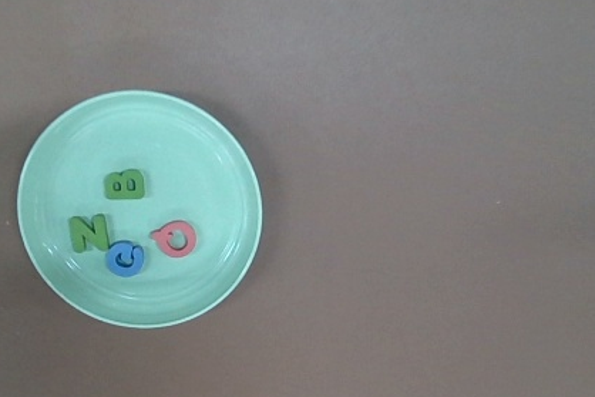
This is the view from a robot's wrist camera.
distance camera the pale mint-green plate Roughly 18.0 in.
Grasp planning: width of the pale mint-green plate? It measures about 7.7 in.
